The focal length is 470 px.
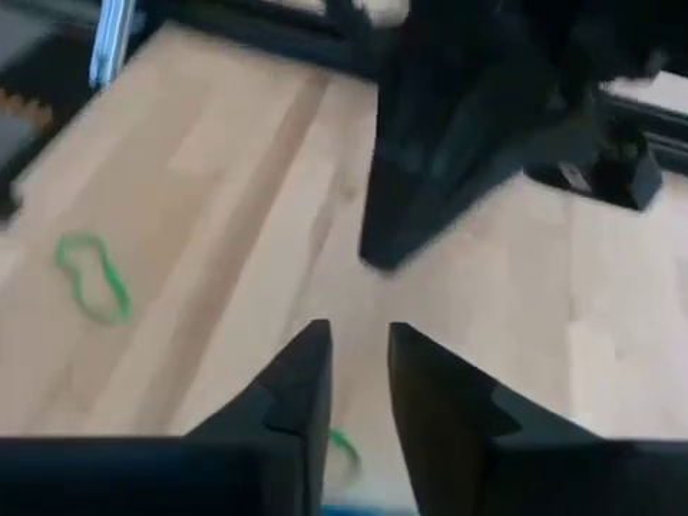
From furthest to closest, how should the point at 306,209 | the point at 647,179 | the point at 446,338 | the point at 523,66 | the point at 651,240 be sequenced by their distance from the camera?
1. the point at 651,240
2. the point at 306,209
3. the point at 446,338
4. the point at 647,179
5. the point at 523,66

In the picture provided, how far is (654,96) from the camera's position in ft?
1.711

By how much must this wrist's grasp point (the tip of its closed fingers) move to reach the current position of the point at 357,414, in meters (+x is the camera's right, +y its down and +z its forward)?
(0.003, 0.076, 0.173)

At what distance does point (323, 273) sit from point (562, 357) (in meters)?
0.177

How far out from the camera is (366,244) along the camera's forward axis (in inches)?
6.08

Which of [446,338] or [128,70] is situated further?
[128,70]

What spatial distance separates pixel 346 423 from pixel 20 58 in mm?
1975

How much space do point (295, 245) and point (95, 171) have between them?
0.553ft

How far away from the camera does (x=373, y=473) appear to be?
26.5 centimetres

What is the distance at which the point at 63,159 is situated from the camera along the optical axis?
0.353m

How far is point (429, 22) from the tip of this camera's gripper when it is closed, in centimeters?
9.2

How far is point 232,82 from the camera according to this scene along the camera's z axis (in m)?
0.440

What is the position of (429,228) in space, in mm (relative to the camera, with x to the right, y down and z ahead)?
(27, -9, 151)

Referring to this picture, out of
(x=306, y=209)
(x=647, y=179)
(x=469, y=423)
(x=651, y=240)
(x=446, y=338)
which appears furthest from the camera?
(x=651, y=240)

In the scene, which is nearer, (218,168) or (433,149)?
(433,149)

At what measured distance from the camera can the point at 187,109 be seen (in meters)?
0.409

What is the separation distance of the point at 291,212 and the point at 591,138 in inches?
9.50

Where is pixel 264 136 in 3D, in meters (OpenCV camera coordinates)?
(-0.070, -0.106, 0.405)

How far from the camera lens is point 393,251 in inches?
5.88

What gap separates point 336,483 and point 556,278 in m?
0.231

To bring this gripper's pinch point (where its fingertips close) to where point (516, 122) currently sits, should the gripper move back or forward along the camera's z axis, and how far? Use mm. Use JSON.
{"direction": "forward", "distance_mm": 33}

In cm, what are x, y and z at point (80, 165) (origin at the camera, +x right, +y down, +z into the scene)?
(-20.6, -7.2, 35.3)

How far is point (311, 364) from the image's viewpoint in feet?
0.263

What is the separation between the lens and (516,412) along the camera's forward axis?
0.220 ft

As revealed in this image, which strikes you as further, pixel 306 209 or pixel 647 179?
pixel 306 209

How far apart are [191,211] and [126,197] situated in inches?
1.98

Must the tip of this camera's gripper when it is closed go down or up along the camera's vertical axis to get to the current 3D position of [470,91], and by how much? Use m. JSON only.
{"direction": "up", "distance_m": 0.066}
